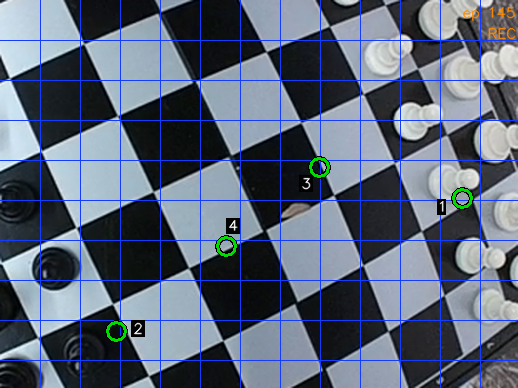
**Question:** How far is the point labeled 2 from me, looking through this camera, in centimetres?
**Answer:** 18.8

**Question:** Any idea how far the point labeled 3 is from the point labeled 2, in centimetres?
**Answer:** 10.1

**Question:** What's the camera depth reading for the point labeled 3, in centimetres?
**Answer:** 21.2

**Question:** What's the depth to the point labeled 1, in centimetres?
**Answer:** 23.0

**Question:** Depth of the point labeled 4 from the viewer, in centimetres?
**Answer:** 20.1

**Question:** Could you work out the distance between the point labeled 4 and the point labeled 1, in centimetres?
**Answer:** 11.1

